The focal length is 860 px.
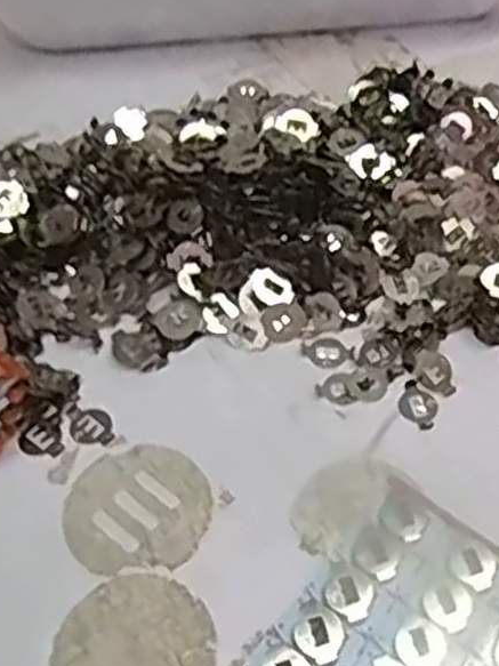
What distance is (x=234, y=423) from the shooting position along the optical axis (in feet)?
1.171

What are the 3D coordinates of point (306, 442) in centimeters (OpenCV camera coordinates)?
(2.4, 4.5, 35.1)

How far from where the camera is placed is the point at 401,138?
0.433m

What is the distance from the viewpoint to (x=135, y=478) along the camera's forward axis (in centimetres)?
34.2

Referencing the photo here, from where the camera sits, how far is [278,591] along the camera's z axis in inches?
12.36

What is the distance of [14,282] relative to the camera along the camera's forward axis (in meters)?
0.387

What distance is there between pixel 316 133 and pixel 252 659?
0.251m

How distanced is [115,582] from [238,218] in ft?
0.551

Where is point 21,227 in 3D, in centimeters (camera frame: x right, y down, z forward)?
(-10.1, -4.7, 39.7)

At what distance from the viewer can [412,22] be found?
51.4 centimetres

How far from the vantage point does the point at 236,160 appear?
1.353ft

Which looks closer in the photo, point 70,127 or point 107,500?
point 107,500

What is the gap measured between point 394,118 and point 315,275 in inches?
4.46

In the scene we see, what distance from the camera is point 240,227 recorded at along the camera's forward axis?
0.394 m

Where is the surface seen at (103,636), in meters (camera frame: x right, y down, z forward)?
(-0.050, 0.105, 0.307)

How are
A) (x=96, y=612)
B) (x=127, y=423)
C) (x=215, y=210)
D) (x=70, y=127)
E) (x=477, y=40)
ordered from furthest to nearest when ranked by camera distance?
(x=477, y=40) > (x=70, y=127) > (x=215, y=210) > (x=127, y=423) > (x=96, y=612)

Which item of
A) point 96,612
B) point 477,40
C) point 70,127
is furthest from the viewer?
point 477,40

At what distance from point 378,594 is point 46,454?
0.140 metres

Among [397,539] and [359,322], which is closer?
[397,539]

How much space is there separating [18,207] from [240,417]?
0.479 feet

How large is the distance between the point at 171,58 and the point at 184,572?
309 mm

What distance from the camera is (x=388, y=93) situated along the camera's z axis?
455mm

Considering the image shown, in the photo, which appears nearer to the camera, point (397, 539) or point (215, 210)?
point (397, 539)
